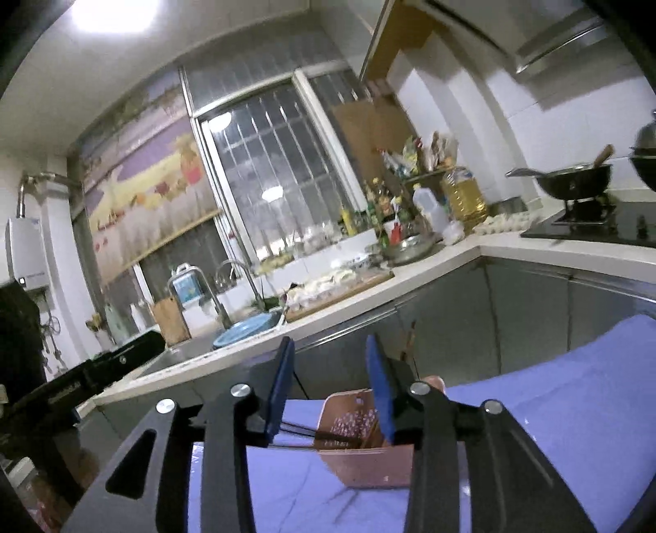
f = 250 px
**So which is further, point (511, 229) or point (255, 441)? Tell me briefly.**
I think point (511, 229).

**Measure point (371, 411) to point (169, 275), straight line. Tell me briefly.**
They're about 1.45 m apart.

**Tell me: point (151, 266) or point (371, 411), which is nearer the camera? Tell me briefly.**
That would be point (371, 411).

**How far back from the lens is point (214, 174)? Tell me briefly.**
Close to 1.28 m.

